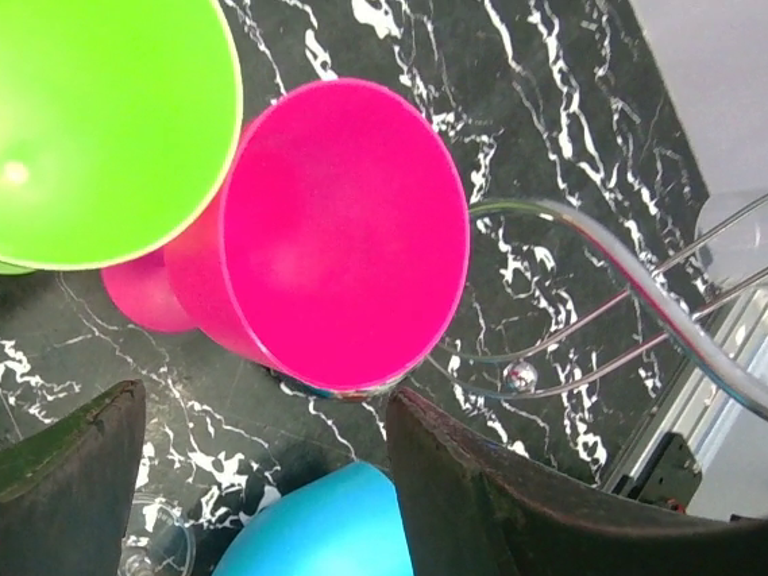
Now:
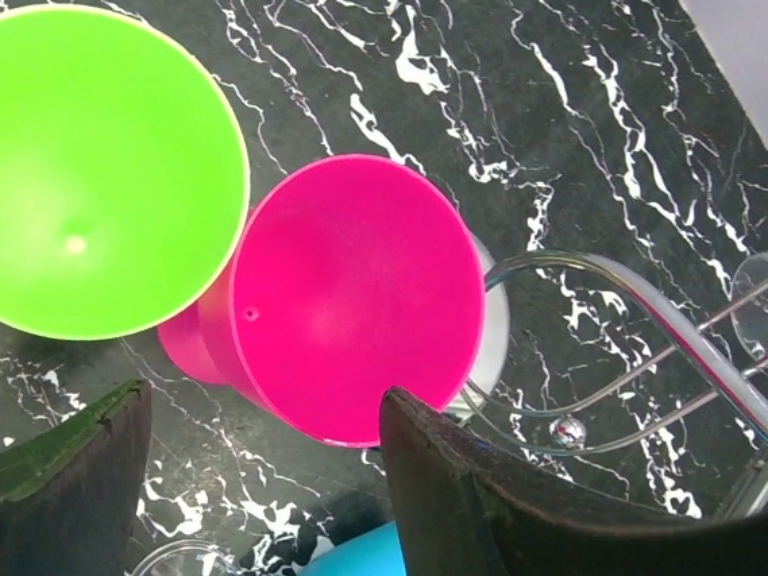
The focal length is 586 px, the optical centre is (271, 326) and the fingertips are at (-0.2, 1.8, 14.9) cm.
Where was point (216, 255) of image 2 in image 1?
[205, 183]
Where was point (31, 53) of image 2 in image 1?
out of view
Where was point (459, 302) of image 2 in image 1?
[443, 244]
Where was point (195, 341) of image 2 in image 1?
[145, 285]
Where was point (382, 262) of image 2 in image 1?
[361, 202]
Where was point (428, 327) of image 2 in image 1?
[408, 269]
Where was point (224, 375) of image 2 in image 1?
[196, 322]
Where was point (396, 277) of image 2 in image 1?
[374, 218]
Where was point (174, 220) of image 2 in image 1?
[153, 140]
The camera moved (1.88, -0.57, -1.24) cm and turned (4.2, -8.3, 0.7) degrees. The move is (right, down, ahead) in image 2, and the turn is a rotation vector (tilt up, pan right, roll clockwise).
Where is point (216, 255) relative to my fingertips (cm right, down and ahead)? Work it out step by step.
In image 1: (205, 183)
Lens distortion: small
Corrected for the turn = (205, 183) rotated by (-4.2, 8.3, -0.7) degrees = (289, 229)
Disparity in x = 289 - 216 = 73 px
Pixels from centre = 289 - 271 = 18 px
Depth = (focal length × move right - pixels from centre × move ahead) / disparity = (586 × 1.88 - 18 × (-1.24)) / 73 = (1101.68 - (-22.32)) / 73 = 1124 / 73 = 15.4 cm
Right of the camera = (x - centre x) × depth / focal length = (216 - 271) × 15.4 / 586 = -1.4 cm
Down from the camera = (y - centre y) × depth / focal length = (255 - 326) × 15.4 / 586 = -1.9 cm
From the fingertips = (right, down, depth) - fingertips = (-1.4, -1.9, 15.4) - (-0.2, 1.8, 14.9) = (-1.2, -3.7, 0.5) cm
Between the fingers? no
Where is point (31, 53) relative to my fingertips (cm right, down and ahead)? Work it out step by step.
In image 1: out of view, so can't triangulate
Depth by eye ≈ 14.7 cm
Right of the camera = (x - centre x) × depth / focal length = (31 - 271) × 14.7 / 586 = -6.0 cm
Down from the camera = (y - centre y) × depth / focal length = (53 - 326) × 14.7 / 586 = -6.8 cm
From the fingertips = (right, down, depth) - fingertips = (-6.0, -6.8, 14.7) - (-0.2, 1.8, 14.9) = (-5.8, -8.6, -0.2) cm
Between the fingers? no
